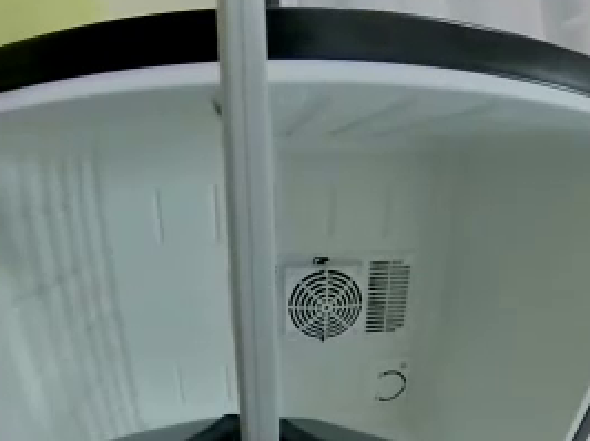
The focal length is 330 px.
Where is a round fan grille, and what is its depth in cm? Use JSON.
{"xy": [327, 300], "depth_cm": 36.1}
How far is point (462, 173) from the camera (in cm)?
30.7
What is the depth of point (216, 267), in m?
0.350
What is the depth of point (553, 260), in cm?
19.6
